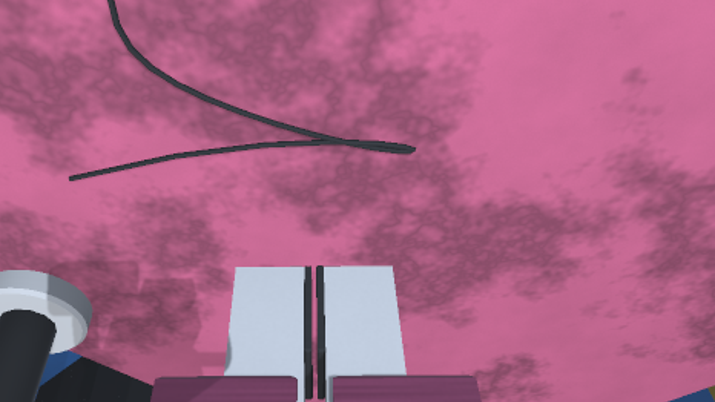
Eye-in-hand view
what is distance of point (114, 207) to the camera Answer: 40.9 cm
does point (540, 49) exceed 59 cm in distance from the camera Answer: nope
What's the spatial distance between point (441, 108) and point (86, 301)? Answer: 31.6 cm
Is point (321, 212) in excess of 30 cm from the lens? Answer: yep
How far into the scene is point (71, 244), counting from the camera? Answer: 43.2 cm
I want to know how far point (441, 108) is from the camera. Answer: 36.9 cm
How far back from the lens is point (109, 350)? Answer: 53.3 cm
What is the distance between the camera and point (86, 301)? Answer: 47.6 cm
